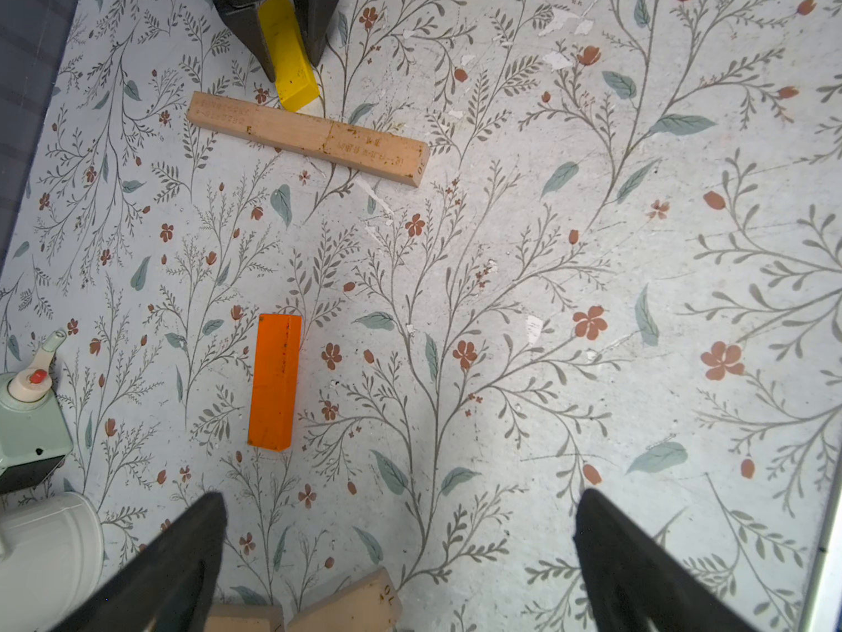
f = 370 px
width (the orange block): 1.3 inches
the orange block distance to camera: 10.4 inches
